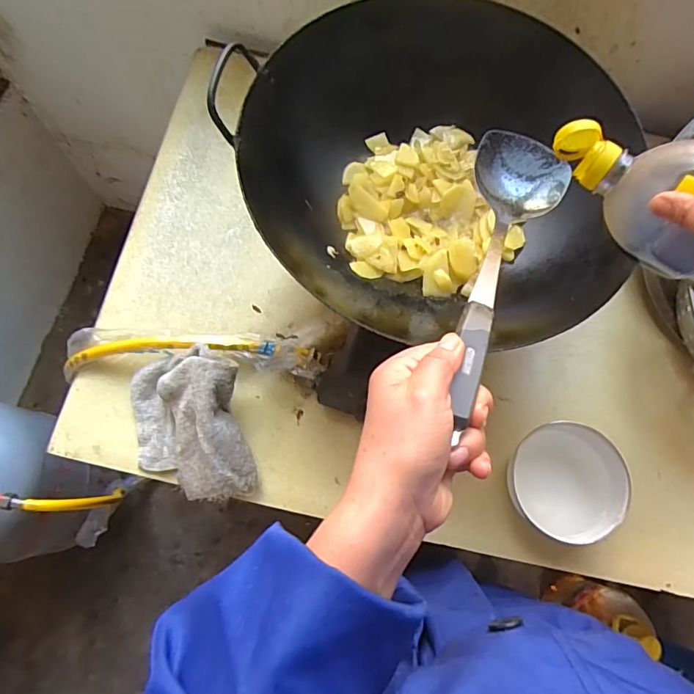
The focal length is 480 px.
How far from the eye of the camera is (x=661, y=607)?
1265 millimetres

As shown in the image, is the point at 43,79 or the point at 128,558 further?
the point at 128,558

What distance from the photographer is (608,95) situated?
56.7 centimetres

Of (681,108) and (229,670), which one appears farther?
(681,108)

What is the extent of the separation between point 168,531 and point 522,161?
1.186 metres

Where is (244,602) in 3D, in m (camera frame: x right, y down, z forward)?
(-0.056, 0.141, 0.267)

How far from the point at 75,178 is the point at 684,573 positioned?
1.546m

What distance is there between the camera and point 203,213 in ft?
2.403

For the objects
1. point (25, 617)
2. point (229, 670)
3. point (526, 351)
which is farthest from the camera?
point (25, 617)

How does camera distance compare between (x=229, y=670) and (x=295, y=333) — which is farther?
(x=295, y=333)

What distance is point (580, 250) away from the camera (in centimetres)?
56.3

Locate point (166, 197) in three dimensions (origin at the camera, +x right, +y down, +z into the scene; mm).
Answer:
(-275, -227, 735)

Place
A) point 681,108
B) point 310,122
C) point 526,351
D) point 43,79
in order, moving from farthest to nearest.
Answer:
point 43,79
point 681,108
point 526,351
point 310,122

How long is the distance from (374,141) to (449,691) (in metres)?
0.602

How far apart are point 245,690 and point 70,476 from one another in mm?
916

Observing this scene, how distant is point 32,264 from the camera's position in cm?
123.3

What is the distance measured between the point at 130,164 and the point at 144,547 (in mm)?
984

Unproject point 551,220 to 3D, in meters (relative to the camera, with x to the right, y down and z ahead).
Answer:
(0.255, -0.158, 0.603)

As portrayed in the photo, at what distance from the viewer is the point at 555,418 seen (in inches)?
26.04

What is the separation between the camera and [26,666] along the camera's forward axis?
115.1 cm

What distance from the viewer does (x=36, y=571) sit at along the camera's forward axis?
115.8 cm

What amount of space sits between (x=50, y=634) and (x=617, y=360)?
4.546 feet

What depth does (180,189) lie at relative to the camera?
74.0cm
